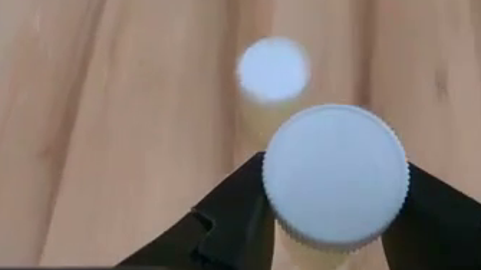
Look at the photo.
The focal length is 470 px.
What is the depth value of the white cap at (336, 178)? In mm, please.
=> The camera is separated from the white cap at (336, 178) by 83 mm.
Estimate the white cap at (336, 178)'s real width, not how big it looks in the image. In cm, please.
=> Edge to edge, the white cap at (336, 178) spans 3 cm.
